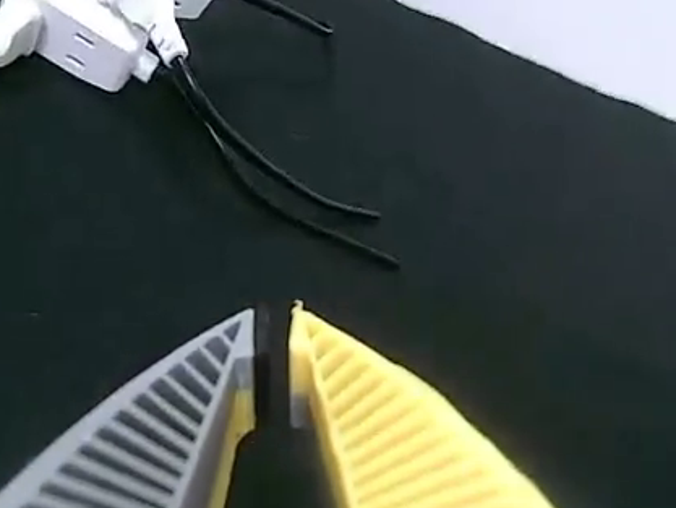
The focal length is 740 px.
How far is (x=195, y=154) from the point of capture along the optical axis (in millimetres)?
287

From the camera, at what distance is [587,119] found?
1.741ft

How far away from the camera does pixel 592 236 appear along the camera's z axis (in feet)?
1.402

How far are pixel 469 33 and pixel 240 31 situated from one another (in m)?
0.211

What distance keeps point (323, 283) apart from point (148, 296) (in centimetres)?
7.3

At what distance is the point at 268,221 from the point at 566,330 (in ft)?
0.525

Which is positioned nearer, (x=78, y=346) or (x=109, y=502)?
(x=109, y=502)

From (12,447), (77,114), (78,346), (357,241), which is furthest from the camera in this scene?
(357,241)

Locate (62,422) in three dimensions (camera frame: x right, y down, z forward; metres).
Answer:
(-0.074, 0.045, 0.198)

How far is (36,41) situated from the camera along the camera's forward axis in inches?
10.42

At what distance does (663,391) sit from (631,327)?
0.036 m

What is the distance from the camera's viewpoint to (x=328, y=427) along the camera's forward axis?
0.360 ft

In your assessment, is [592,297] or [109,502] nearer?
[109,502]

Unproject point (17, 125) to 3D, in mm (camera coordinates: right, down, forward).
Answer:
(-109, -44, 247)

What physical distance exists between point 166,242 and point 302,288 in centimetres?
5.4

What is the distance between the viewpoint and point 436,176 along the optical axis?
374mm

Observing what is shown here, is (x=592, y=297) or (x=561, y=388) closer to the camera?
(x=561, y=388)

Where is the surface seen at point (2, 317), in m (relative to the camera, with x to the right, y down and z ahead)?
(-0.094, 0.018, 0.205)

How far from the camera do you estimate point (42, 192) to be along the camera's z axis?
0.777ft

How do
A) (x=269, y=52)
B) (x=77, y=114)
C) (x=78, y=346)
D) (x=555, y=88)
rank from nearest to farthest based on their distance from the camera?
(x=78, y=346) → (x=77, y=114) → (x=269, y=52) → (x=555, y=88)

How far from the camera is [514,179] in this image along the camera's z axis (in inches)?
16.42

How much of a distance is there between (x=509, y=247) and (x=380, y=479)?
28.9cm

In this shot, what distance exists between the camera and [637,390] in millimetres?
359
